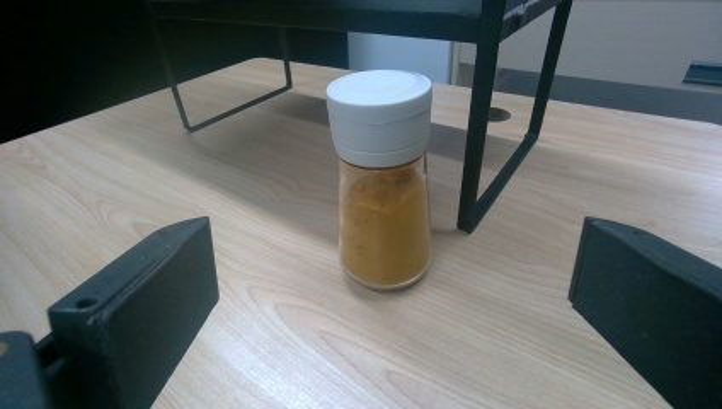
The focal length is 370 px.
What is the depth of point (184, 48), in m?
0.88
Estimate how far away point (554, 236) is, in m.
0.32
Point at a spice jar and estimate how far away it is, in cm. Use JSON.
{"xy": [383, 183], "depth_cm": 23.2}
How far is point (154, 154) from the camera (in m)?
0.50
